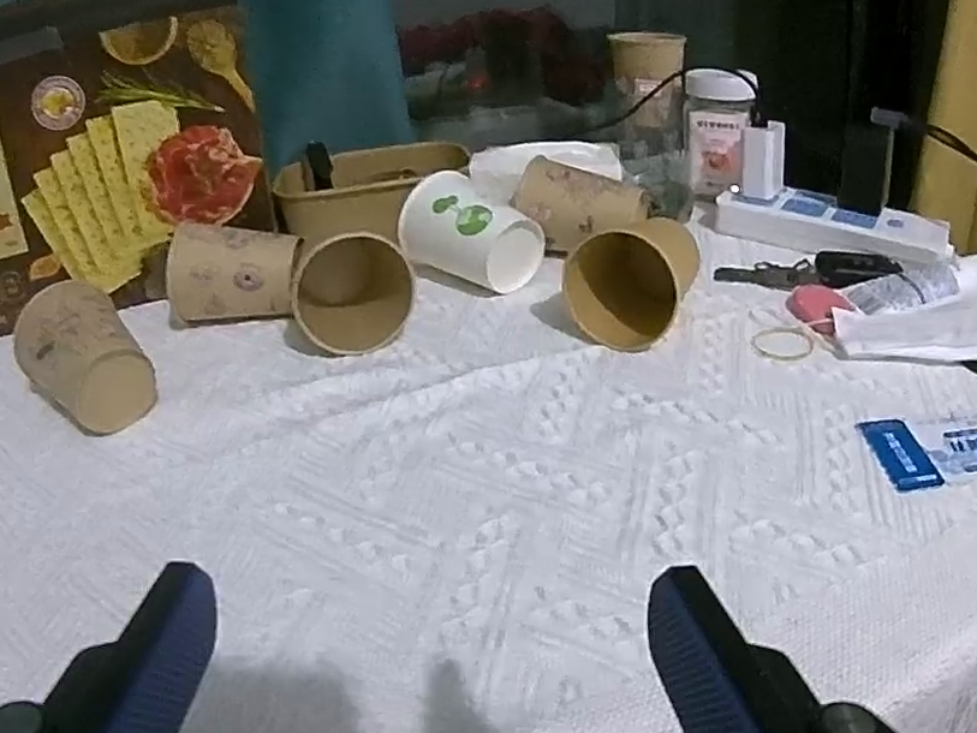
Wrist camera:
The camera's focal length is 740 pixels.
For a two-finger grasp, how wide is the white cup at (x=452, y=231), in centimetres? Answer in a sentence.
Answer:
For the white cup at (x=452, y=231), the width is 5.5 centimetres.
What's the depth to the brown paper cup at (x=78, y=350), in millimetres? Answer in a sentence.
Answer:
Relative to the camera, the brown paper cup at (x=78, y=350) sits at a depth of 379 millimetres.
